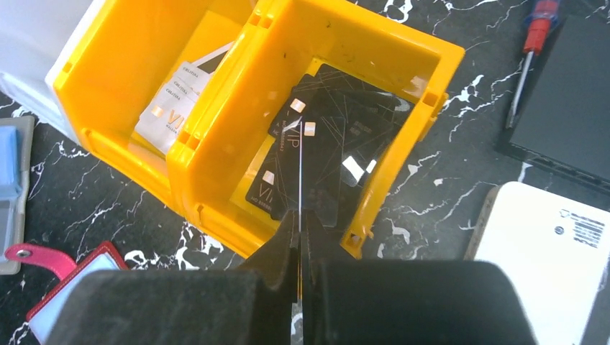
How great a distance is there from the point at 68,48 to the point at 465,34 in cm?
30.3

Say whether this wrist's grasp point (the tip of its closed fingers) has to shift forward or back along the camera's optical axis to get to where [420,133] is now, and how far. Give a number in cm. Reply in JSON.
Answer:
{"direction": "forward", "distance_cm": 2.1}

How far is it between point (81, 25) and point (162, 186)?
13.1 cm

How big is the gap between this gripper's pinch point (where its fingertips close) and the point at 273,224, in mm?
109

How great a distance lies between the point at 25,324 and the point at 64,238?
8.6 centimetres

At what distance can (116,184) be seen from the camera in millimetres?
294

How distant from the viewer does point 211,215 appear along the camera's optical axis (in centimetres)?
21.8

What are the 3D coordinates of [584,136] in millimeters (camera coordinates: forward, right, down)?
(201, 182, -25)

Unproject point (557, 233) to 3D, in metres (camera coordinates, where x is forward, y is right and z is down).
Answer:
(0.196, 0.160, 0.037)

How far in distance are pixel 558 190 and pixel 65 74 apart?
36.1 centimetres

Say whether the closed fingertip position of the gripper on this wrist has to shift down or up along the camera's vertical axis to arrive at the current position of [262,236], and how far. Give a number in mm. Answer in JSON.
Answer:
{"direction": "down", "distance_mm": 24}

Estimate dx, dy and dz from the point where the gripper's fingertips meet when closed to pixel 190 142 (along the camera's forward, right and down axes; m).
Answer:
(0.043, -0.069, -0.040)

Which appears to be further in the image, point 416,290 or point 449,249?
point 449,249

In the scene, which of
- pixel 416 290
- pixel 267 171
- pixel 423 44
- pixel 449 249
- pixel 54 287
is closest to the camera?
pixel 416 290

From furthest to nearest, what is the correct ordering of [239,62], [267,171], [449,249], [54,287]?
[54,287], [267,171], [449,249], [239,62]

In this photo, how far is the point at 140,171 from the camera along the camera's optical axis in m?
0.24

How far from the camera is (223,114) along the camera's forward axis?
195mm

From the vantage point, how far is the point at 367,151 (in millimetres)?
243

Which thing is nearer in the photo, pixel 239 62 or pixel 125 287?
pixel 125 287

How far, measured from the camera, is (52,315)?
0.888 feet

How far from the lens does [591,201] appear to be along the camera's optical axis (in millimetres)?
213

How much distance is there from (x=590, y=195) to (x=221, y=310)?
10.83 inches

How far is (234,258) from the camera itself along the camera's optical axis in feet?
0.85

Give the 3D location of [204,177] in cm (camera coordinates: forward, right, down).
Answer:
(21.1, -6.8, 0.1)

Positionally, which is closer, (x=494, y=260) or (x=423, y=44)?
(x=423, y=44)

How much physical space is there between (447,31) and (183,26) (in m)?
0.23

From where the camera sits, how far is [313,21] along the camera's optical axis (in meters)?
0.21
